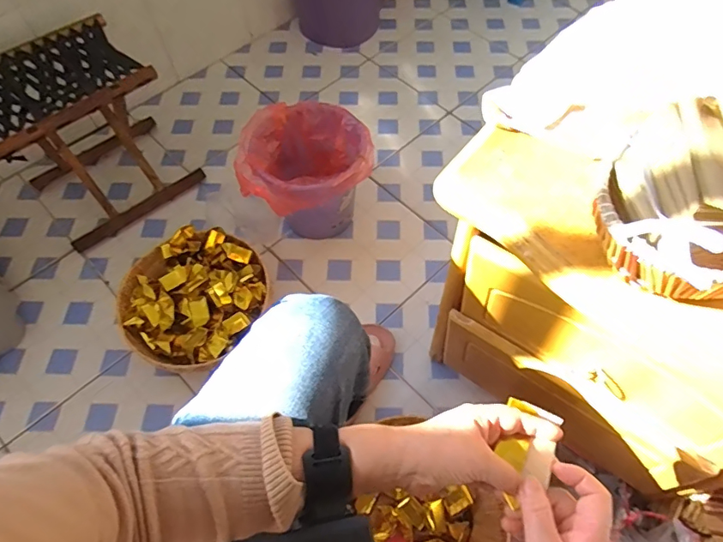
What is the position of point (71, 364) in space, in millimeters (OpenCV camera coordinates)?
(-583, 189, 984)

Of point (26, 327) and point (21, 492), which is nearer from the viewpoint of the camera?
point (21, 492)

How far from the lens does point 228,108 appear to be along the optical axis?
1.341 metres

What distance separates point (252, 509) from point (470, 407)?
7.66 inches

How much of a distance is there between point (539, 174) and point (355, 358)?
0.273 meters

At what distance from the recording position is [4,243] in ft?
3.715

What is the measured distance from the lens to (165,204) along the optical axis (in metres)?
1.171

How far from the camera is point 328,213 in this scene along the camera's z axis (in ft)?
3.305

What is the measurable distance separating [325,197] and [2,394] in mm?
750

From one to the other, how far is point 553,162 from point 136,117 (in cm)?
121.8

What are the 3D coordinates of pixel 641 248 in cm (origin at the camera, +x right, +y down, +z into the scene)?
(22.2, -1.8, 37.5)

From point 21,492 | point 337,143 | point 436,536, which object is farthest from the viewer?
point 337,143

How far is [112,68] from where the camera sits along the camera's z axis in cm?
98.1

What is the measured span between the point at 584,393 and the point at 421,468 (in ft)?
1.124

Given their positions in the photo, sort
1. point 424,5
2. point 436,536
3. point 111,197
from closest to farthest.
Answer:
point 436,536, point 111,197, point 424,5

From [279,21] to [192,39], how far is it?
0.916 feet

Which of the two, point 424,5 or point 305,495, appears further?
point 424,5

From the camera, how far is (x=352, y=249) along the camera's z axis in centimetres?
108.9

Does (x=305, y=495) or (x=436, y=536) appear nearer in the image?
(x=305, y=495)

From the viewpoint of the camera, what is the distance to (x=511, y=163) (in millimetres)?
515

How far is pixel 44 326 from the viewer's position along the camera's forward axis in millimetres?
1017

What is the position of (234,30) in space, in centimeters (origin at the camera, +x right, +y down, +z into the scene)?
(-36.3, -69.3, 142.6)

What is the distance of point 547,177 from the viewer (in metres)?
0.504
